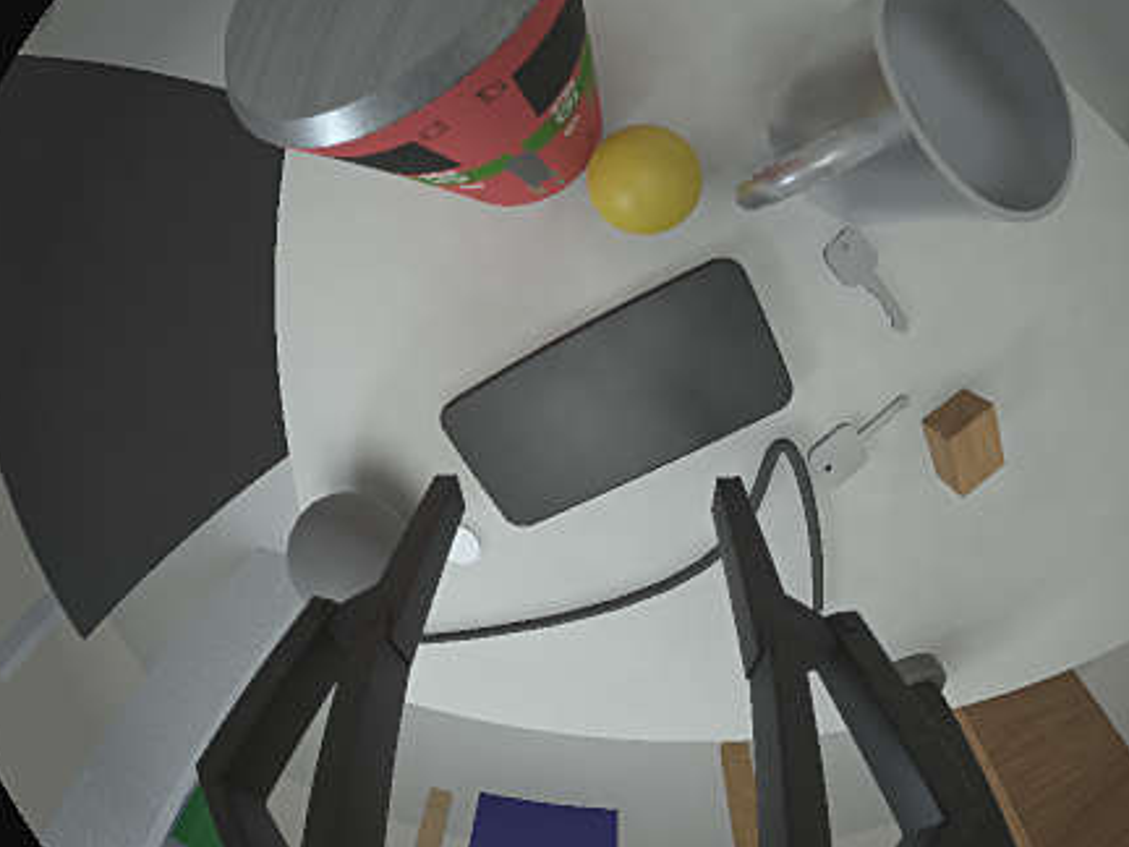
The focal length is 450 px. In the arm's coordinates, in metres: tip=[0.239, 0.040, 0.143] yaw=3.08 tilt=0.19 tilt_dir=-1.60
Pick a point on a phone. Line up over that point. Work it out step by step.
Phone: pixel (620, 396)
Going straight down, the gripper lands at: (597, 418)
Offset right in the image ≈ 0.009 m
Offset up in the image ≈ 0.010 m
Image right, in the arm's axes = (cos(yaw), sin(yaw)) = (cos(3.08), sin(3.08)) = (-0.998, 0.062)
Image up, in the arm's axes = (-sin(yaw), cos(yaw)) = (-0.062, -0.998)
Move = offset right · image right + offset up · image up = 0.009 · (-0.998, 0.062) + 0.010 · (-0.062, -0.998) = (-0.010, -0.009) m
Target = tip + move = (0.239, 0.040) + (-0.010, -0.009) = (0.229, 0.031) m
Length of the move = √((-0.010)² + (-0.009)²) = 0.013 m
Already lined up (within 0.02 m)? 0.013 < 0.02, so yes
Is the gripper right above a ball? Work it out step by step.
Ball: pixel (644, 179)
Going straight down, the gripper lands at: (597, 418)
Offset right in the image ≈ 0.017 m
Offset up in the image ≈ 0.088 m
Image right, in the arm's axes = (cos(yaw), sin(yaw)) = (cos(3.08), sin(3.08)) = (-0.998, 0.062)
Image up, in the arm's axes = (-sin(yaw), cos(yaw)) = (-0.062, -0.998)
Move = offset right · image right + offset up · image up = 0.017 · (-0.998, 0.062) + 0.088 · (-0.062, -0.998) = (-0.022, -0.087) m
Target = tip + move = (0.239, 0.040) + (-0.022, -0.087) = (0.217, -0.047) m
Length of the move = √((-0.022)² + (-0.087)²) = 0.090 m
Lined up (within 0.02 m)? 0.090 ≥ 0.02, so no
